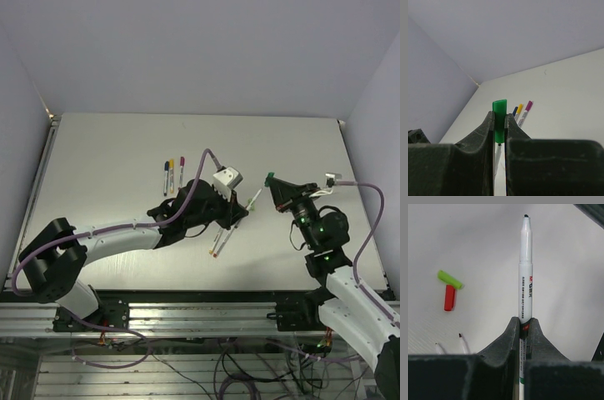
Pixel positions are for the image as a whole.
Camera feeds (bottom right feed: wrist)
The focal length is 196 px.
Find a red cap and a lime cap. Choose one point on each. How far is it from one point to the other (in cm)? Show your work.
Red cap: pixel (450, 298), depth ≈ 30.6 cm
Lime cap: pixel (450, 278), depth ≈ 31.7 cm
Difference across the image ≈ 3.3 cm
Depth difference = 31.7 - 30.6 = 1.1 cm
Distance = √(difference across the image² + depth difference²) = √(3.3² + 1.1²) = 3.5 cm
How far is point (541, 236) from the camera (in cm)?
43.5
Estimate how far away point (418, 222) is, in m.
0.342
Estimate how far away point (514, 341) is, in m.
0.098
